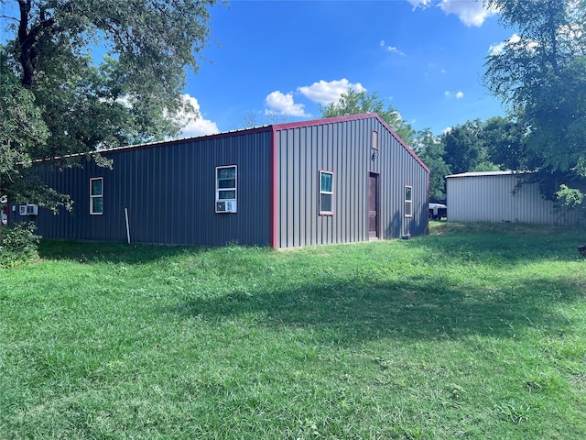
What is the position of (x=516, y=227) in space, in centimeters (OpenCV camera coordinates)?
(984, 34, 1730)

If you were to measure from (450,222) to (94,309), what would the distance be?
62.8 feet

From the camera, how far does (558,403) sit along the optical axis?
8.41ft

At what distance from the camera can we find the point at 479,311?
4773mm

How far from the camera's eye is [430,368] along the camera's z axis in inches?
120

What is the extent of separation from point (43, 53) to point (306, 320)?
29.8 feet

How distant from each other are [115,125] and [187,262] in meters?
4.68

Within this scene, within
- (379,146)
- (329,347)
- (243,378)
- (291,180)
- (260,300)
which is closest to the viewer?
(243,378)

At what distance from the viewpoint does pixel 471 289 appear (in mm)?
6004

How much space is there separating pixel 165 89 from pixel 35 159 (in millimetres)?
4045

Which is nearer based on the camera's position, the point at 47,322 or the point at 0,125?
the point at 47,322

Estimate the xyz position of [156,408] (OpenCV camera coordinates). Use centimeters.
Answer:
(-87, 119, 249)

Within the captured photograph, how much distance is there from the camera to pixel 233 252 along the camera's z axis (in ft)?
27.8

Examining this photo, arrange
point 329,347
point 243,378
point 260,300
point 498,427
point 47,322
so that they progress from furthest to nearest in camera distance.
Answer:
1. point 260,300
2. point 47,322
3. point 329,347
4. point 243,378
5. point 498,427

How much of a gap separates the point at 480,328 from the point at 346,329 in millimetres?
1387

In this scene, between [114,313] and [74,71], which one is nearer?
[114,313]

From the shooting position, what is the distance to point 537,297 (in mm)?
5480

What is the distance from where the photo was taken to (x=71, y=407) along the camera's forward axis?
2543mm

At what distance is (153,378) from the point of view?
9.51 ft

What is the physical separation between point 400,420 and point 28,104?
809 centimetres

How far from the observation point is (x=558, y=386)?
280 cm

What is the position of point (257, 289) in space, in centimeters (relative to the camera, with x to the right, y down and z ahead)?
(-53, 104, 590)
